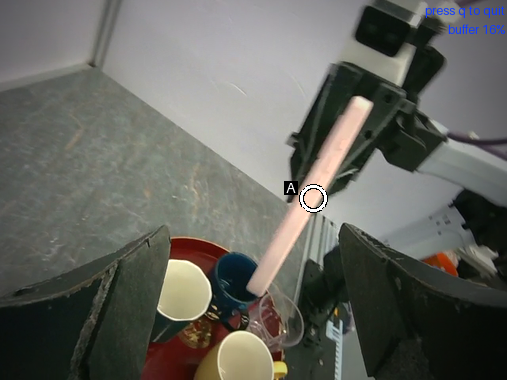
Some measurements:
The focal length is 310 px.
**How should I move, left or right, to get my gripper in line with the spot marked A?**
right

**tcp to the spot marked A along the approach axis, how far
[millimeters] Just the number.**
42

